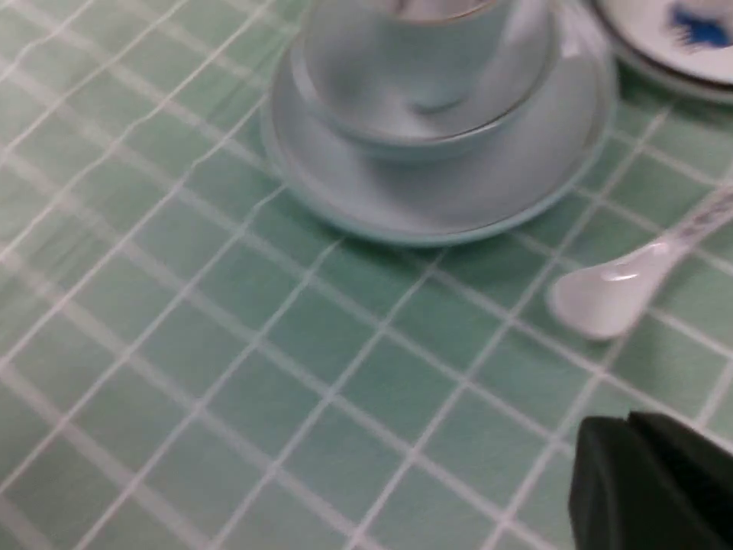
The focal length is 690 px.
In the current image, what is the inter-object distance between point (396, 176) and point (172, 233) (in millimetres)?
121

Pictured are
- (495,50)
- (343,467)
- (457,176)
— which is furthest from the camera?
(457,176)

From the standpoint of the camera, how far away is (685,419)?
1.002 ft

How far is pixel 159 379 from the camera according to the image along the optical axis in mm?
329

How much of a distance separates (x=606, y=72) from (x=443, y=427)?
20.4 cm

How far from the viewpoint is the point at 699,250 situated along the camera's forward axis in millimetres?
341

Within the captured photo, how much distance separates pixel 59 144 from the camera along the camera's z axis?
1.298 feet

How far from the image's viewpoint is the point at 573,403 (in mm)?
311

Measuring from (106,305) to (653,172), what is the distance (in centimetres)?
28.9

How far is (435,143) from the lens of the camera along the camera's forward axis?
12.44 inches

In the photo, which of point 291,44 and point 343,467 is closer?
point 343,467

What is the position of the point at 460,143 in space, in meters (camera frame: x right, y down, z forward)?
(0.043, -0.060, 0.319)

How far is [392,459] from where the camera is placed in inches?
12.00

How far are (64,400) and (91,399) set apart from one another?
0.042ft

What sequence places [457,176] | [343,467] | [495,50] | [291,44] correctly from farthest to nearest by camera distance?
[291,44], [457,176], [495,50], [343,467]

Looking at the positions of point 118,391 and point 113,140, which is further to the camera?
point 113,140

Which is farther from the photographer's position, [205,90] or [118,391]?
[205,90]

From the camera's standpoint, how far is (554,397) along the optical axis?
1.027ft

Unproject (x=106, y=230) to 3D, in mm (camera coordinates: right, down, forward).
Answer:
(-137, -23, 368)

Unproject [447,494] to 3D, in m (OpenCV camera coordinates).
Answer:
(0.035, 0.095, 0.296)

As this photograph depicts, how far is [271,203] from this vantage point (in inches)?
14.53

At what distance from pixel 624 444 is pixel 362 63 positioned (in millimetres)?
301

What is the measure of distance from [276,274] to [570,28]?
0.683 ft
